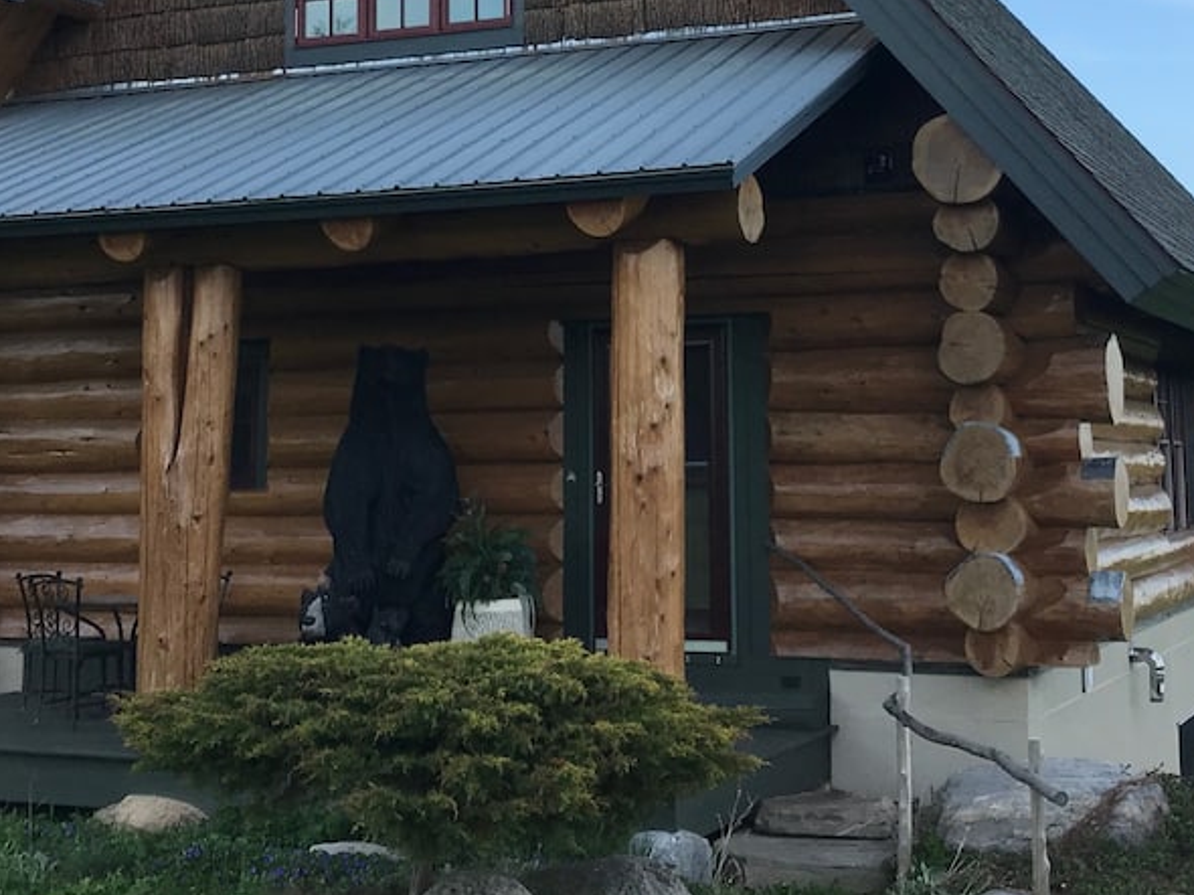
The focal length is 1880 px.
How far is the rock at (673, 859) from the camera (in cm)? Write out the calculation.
Edge pixels: (632, 837), (713, 881)
Real size ≈ 41.2 cm
Size in the image = √((713 - 632)² + (881 - 837)²) = 92 px
Depth = focal length · real size / size in the image = 1880 · 41.2 / 92 = 841.9 cm
